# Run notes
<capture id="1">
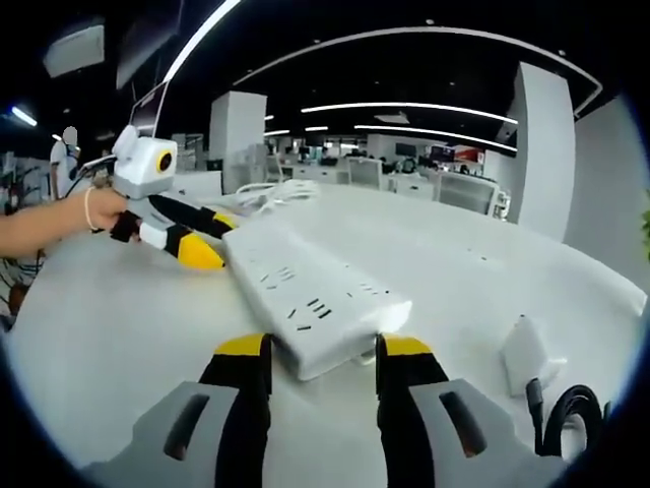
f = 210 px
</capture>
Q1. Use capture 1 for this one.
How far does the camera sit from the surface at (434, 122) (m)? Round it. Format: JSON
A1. {"answer_m": 4.0}

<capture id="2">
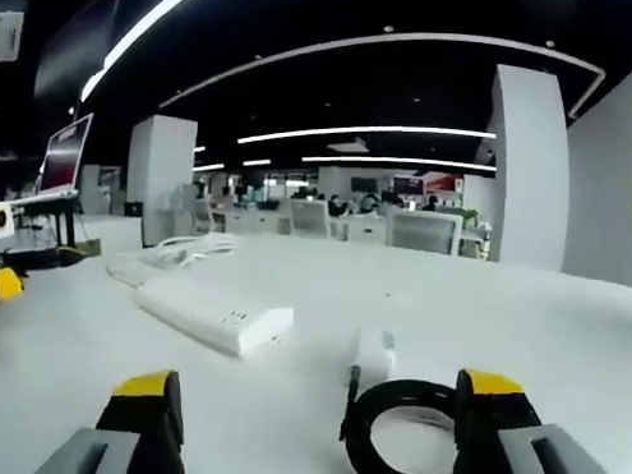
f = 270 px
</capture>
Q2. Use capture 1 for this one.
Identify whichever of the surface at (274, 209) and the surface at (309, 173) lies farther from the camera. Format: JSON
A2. {"answer": "surface at (309, 173)"}

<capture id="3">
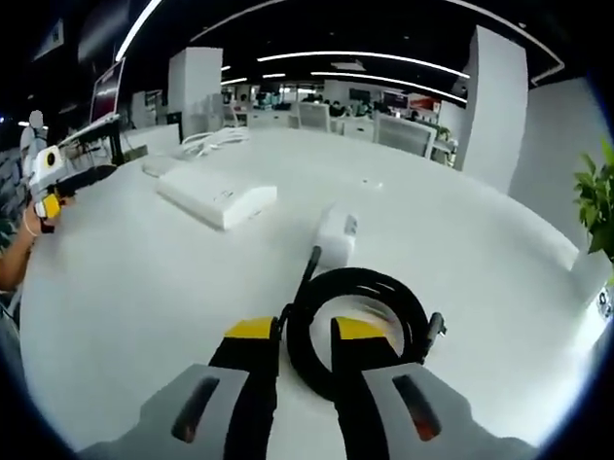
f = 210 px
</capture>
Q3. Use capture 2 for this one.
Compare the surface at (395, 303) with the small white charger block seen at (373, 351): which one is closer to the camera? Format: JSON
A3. {"answer": "small white charger block seen at (373, 351)"}

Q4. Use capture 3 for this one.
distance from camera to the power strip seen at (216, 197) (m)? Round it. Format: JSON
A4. {"answer_m": 0.2}

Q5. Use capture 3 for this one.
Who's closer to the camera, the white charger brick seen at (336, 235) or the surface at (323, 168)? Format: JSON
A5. {"answer": "white charger brick seen at (336, 235)"}

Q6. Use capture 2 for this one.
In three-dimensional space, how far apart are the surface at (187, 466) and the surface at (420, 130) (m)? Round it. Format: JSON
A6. {"answer_m": 5.1}

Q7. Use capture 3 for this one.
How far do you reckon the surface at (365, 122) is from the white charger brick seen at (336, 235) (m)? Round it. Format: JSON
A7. {"answer_m": 2.8}

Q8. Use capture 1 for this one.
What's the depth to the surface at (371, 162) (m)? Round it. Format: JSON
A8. {"answer_m": 2.2}

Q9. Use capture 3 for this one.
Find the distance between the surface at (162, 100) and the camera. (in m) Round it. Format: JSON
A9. {"answer_m": 3.3}

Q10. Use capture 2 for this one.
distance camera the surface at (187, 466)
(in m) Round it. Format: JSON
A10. {"answer_m": 0.1}

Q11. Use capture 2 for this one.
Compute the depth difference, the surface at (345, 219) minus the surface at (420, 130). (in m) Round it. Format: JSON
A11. {"answer_m": -1.6}

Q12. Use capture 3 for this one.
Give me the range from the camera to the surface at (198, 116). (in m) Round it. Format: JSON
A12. {"answer_m": 3.3}

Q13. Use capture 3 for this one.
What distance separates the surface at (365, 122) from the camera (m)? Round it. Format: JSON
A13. {"answer_m": 2.5}

